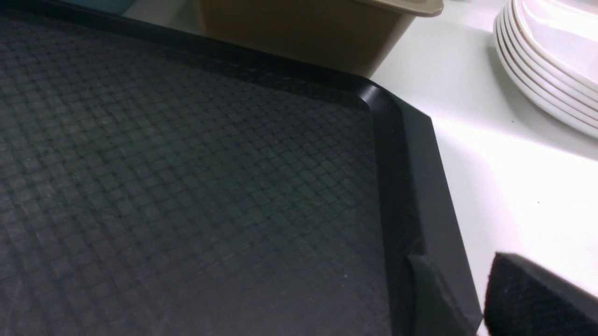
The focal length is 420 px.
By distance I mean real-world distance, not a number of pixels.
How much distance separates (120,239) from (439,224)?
0.18 metres

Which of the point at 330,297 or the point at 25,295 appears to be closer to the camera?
the point at 25,295

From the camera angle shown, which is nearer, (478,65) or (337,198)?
(337,198)

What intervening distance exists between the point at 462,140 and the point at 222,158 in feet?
0.74

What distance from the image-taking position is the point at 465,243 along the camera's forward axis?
293mm

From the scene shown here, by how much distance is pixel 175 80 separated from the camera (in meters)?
0.33

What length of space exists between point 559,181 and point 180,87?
33.6 cm

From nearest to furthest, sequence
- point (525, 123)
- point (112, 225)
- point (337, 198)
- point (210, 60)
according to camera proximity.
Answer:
1. point (112, 225)
2. point (337, 198)
3. point (210, 60)
4. point (525, 123)

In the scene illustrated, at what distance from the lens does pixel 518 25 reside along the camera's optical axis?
0.47 meters

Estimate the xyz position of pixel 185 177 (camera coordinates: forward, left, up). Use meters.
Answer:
(0.261, 0.075, -0.001)

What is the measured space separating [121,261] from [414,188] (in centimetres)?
18.0

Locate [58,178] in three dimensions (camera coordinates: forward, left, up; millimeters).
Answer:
(236, 138, -2)

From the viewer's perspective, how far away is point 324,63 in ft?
1.30

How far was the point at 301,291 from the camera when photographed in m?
0.23

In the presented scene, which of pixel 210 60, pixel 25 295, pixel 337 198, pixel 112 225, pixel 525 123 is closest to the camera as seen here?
pixel 25 295

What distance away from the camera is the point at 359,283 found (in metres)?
0.24

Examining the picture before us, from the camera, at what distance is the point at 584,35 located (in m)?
0.60

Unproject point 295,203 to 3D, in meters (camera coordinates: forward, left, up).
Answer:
(0.270, 0.008, -0.018)

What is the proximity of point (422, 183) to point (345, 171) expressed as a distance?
54mm

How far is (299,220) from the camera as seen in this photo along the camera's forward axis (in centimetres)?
26.1

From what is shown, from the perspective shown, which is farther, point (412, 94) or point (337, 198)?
point (412, 94)

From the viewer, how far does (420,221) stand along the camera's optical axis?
0.26 metres

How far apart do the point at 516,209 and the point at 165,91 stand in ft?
0.93
